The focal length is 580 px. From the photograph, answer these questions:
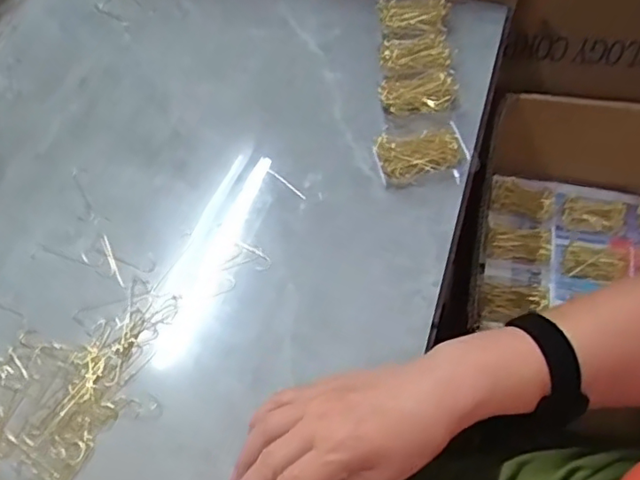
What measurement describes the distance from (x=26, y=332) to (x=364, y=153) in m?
0.320

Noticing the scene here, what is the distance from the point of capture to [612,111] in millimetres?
663

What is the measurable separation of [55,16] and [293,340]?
1.678 ft

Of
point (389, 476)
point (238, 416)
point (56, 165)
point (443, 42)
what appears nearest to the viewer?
point (389, 476)

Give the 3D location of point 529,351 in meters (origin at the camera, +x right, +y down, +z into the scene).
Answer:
(0.136, 0.072, 0.373)

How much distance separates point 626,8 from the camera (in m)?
0.717

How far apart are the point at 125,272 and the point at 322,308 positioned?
165 mm

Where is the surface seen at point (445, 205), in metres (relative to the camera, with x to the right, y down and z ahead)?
(0.108, -0.029, 0.498)

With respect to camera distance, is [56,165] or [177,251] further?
[56,165]

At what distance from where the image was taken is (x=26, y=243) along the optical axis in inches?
19.39

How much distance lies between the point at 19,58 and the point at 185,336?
417 mm

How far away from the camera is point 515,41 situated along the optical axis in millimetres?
705

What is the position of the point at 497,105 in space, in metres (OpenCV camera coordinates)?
(0.204, -0.154, 0.661)

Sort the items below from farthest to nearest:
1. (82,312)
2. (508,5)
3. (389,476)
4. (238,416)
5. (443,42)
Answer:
(508,5) > (443,42) > (82,312) > (238,416) > (389,476)

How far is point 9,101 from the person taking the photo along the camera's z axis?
1.993ft

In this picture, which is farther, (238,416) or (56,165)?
(56,165)

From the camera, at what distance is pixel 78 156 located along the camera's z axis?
0.548m

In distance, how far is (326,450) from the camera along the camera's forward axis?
331 mm

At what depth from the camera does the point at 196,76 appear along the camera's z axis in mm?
602

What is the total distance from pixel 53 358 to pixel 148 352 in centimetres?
7.1

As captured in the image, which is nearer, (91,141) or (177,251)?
(177,251)

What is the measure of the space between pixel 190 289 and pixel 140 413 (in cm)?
10.3

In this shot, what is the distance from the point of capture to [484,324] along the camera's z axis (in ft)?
2.113
